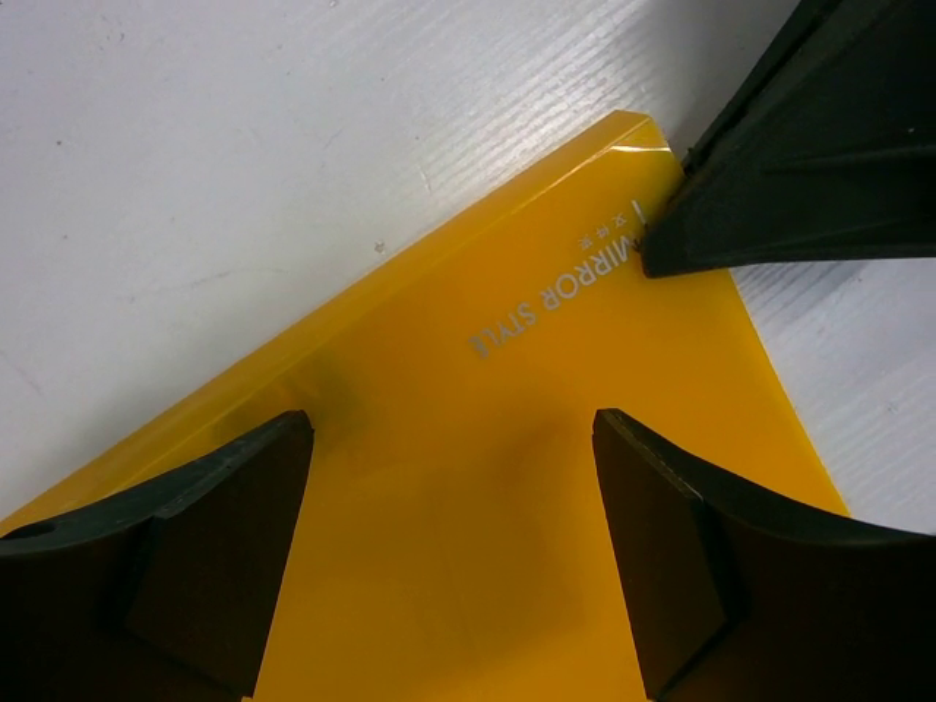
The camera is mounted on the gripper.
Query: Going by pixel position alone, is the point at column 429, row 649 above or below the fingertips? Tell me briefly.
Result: In the image, the point at column 429, row 649 is below the fingertips.
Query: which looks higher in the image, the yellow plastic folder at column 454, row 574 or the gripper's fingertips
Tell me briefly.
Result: The gripper's fingertips are higher in the image.
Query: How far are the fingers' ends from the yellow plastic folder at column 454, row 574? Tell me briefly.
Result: Close to 2.1 in.
